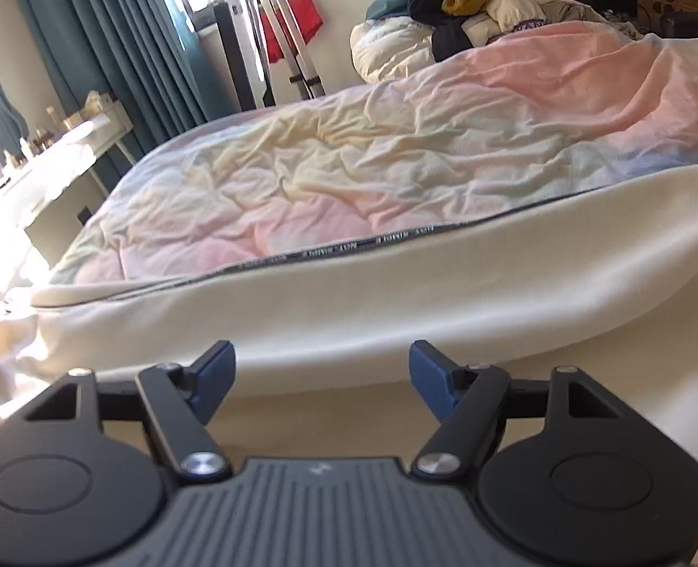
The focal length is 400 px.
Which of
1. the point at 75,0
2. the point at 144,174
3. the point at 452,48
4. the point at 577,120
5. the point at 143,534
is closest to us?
the point at 143,534

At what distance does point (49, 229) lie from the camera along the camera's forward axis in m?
1.510

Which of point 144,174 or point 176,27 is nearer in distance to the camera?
point 144,174

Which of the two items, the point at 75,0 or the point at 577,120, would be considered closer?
the point at 577,120

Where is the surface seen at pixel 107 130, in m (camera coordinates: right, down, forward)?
(-1.065, -0.666, 1.457)

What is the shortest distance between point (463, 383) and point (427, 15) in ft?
4.253

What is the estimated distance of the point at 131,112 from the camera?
5.431 ft

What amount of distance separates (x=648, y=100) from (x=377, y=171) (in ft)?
1.200

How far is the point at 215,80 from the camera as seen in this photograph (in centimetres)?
159.1

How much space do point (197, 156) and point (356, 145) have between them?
27.7 centimetres

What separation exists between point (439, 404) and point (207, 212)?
45.2cm

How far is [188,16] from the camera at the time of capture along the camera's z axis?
1420 millimetres

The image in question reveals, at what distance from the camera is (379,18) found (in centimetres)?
118.8

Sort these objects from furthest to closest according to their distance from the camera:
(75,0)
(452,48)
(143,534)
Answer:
(75,0) → (452,48) → (143,534)

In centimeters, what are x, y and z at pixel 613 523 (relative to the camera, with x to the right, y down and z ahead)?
(3.8, 3.5, 4.0)

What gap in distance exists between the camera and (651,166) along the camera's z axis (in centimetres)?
29.3

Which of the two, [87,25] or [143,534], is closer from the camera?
[143,534]

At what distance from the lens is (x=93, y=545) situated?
3.5cm

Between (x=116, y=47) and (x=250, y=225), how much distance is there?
172.1cm

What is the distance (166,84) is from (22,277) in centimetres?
105.4

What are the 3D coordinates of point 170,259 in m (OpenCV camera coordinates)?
(-0.199, -0.025, 0.418)

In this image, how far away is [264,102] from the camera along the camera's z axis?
121.2cm

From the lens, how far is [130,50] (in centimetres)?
142.9
